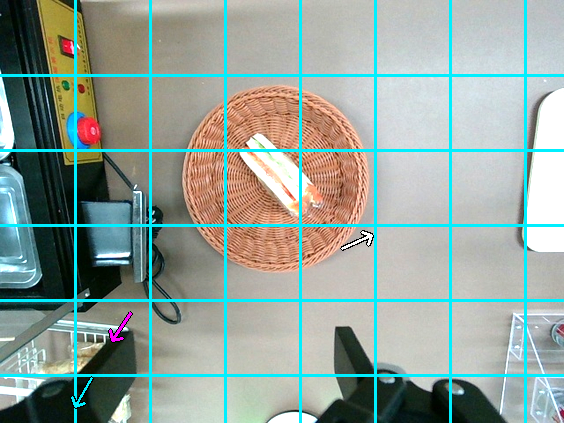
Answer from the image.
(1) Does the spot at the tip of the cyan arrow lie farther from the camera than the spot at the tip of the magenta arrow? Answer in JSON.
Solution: {"value": false}
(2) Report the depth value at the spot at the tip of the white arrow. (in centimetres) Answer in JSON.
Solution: {"value_cm": 60.2}
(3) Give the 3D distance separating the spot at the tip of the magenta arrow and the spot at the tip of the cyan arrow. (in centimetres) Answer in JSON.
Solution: {"value_cm": 4.3}
